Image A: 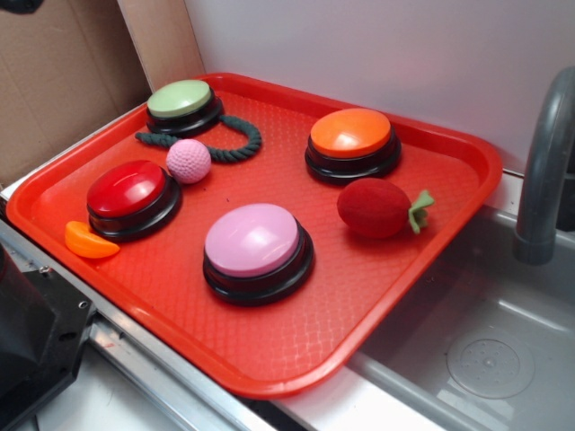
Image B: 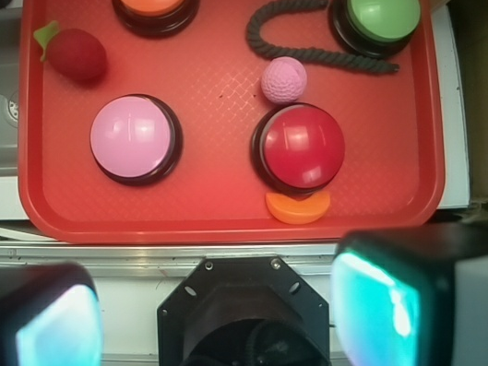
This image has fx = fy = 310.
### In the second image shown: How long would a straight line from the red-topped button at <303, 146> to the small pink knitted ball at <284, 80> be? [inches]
2.3

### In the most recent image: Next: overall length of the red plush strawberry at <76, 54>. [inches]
2.9

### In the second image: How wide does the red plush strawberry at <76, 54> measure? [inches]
1.7

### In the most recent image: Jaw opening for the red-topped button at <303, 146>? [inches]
2.9

